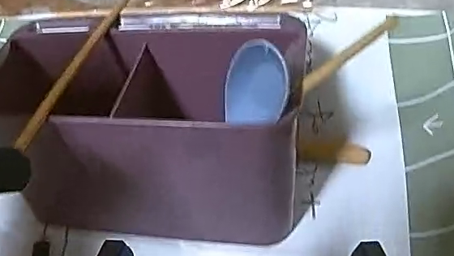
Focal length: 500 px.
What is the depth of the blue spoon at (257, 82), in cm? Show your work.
Physical span ≈ 4.2 cm
Edges: (257, 39), (257, 124)
Apparent span = 124 - 39 = 85 px
Depth = focal length * physical span / apparent span = 500 * 4.2 / 85 = 24.7 cm
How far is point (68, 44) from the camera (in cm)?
31.2
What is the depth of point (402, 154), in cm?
33.3
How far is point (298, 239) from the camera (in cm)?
30.8
